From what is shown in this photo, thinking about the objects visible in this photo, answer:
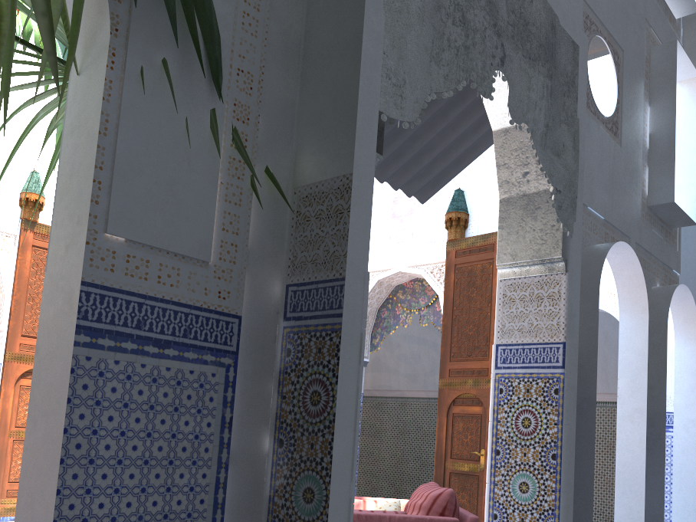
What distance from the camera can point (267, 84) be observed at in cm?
180

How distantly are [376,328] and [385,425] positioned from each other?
261 cm

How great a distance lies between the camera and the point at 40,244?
19.3ft

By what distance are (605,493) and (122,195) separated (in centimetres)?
634

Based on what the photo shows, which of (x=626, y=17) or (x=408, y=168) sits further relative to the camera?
(x=626, y=17)

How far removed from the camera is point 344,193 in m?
1.67

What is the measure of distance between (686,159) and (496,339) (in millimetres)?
2587

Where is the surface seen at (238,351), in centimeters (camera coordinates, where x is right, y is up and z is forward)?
(-26, -22, 160)

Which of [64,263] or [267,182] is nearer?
[64,263]

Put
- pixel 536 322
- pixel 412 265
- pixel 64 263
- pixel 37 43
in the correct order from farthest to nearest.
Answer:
pixel 412 265 → pixel 37 43 → pixel 536 322 → pixel 64 263

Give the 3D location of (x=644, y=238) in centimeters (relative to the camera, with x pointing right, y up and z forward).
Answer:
(168, 13, 384)

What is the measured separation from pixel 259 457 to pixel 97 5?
102 cm

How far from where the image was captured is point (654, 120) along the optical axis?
405 centimetres

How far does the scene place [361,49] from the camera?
175 centimetres

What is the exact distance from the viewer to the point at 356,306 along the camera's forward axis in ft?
4.93

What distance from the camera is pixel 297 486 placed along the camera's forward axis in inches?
61.1

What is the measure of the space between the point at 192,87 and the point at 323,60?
397mm

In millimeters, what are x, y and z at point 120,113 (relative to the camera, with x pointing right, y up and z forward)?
(-467, 300, 1449)

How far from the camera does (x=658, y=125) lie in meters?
4.02

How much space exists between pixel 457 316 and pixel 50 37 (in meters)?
4.72

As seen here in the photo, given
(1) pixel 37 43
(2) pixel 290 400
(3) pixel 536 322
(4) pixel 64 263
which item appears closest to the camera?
(4) pixel 64 263

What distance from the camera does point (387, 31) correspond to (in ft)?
5.59

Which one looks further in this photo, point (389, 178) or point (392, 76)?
point (389, 178)
